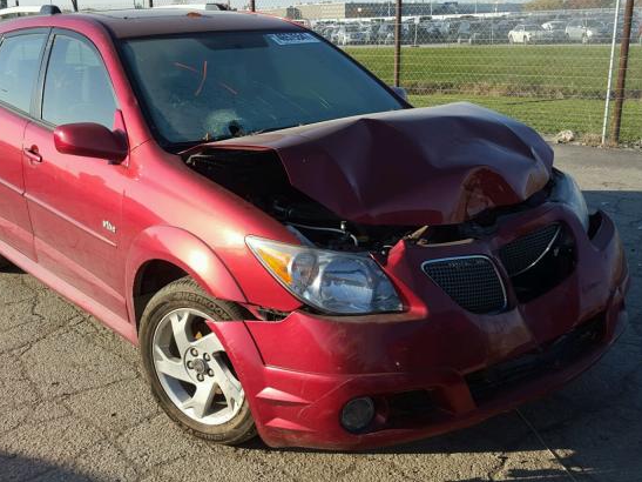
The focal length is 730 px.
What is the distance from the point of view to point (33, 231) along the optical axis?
4142mm

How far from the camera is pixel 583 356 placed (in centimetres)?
297

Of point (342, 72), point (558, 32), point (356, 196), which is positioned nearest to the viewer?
point (356, 196)

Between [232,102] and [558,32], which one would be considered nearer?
[232,102]

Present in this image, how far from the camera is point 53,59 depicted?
405cm

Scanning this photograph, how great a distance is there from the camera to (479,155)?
3.10 m

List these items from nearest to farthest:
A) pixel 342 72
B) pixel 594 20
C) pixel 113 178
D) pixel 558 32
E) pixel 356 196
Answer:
1. pixel 356 196
2. pixel 113 178
3. pixel 342 72
4. pixel 594 20
5. pixel 558 32

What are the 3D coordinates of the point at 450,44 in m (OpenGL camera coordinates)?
(3.65, 5.56, -20.67)

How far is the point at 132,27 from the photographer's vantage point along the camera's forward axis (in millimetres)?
3821

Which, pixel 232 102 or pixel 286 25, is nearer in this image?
pixel 232 102

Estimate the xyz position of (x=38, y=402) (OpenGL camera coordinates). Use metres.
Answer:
(-1.33, -0.76, -3.38)

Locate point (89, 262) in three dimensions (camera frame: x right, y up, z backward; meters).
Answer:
(-1.16, -0.11, -3.63)

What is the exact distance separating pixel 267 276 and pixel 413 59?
17397 mm

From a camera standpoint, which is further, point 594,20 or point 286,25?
point 594,20

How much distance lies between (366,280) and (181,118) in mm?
1406

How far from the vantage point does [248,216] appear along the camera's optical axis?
2747 millimetres

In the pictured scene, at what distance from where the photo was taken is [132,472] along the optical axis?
2.85 meters

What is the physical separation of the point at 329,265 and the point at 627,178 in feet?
19.0

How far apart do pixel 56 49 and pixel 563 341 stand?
3.06m

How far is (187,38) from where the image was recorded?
12.7ft

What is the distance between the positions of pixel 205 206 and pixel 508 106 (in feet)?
38.4

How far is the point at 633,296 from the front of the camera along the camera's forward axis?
14.6 ft

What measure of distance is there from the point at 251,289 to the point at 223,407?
0.67m
